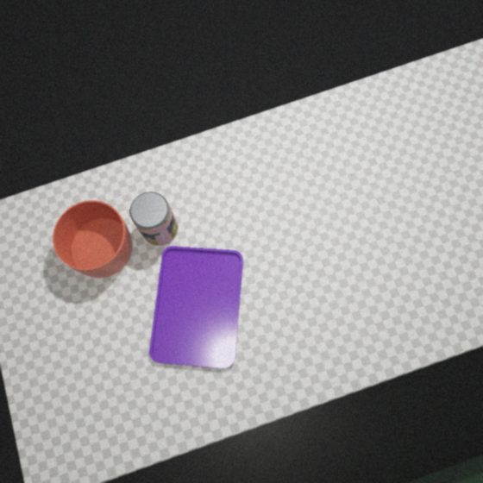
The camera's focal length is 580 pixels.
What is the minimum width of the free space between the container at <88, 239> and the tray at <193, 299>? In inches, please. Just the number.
2.4
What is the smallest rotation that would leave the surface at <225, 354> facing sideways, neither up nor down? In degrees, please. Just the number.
90
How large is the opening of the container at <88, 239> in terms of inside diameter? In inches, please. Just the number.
5.1
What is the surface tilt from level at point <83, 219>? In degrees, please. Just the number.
84
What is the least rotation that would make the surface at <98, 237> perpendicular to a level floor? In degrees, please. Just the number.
90
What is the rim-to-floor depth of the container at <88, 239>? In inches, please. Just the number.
3.2
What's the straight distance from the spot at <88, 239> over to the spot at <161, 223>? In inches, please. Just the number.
7.7
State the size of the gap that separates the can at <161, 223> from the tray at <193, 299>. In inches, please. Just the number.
0.3
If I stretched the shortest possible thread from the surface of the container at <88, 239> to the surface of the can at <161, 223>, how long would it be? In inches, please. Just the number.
0.7
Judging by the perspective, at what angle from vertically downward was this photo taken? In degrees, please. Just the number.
18
